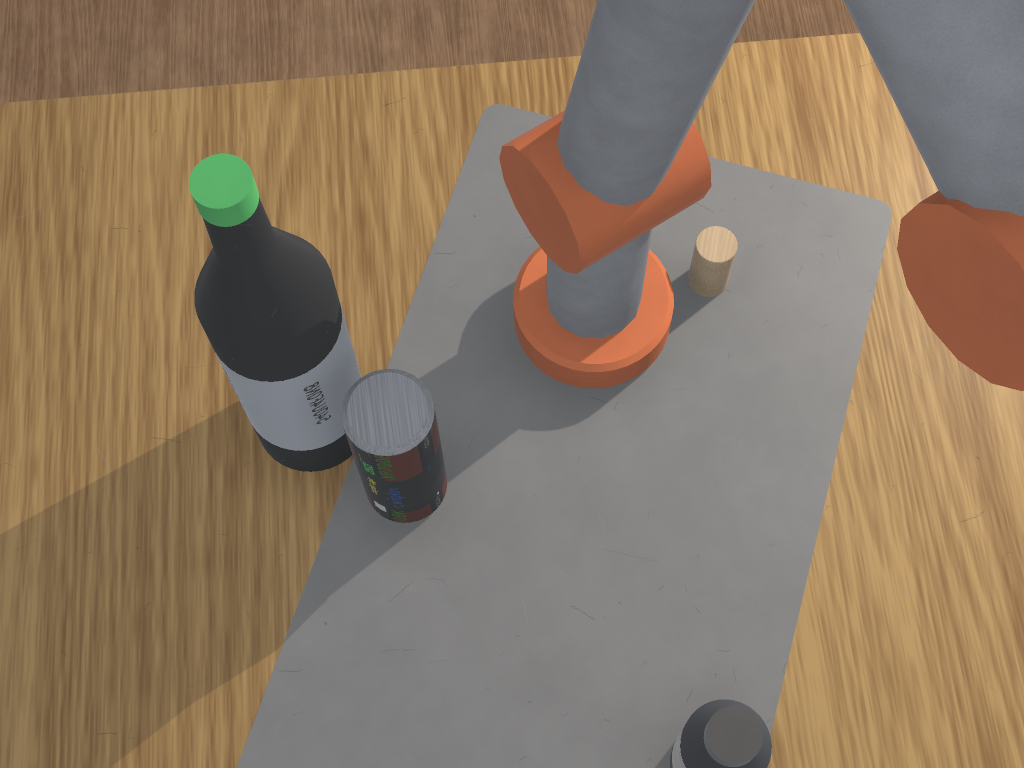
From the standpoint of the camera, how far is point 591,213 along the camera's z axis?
74.6 cm

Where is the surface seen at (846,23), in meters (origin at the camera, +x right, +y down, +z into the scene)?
(0.502, -0.541, 2.106)

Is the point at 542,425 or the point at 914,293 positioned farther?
the point at 542,425

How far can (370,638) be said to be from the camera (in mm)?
877

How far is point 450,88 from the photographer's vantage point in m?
1.037

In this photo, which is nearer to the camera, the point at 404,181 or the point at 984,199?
the point at 984,199

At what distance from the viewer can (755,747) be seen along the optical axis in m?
0.741

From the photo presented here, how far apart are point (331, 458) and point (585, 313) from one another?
189mm

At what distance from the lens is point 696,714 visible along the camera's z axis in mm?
777

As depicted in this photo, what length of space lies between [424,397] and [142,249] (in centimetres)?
30.3

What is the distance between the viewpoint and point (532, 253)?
0.946 meters

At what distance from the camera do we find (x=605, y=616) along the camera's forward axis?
2.887 feet

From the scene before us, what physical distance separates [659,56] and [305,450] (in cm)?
39.6

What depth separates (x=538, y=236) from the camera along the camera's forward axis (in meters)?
0.806

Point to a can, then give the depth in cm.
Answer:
(396, 444), 78.4 cm

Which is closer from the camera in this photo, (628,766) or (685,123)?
(685,123)

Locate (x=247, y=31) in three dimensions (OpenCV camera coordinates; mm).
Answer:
(-399, -531, 2116)

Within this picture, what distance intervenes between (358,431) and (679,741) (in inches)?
9.88

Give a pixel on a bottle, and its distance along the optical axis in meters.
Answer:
(273,321), 0.735 meters
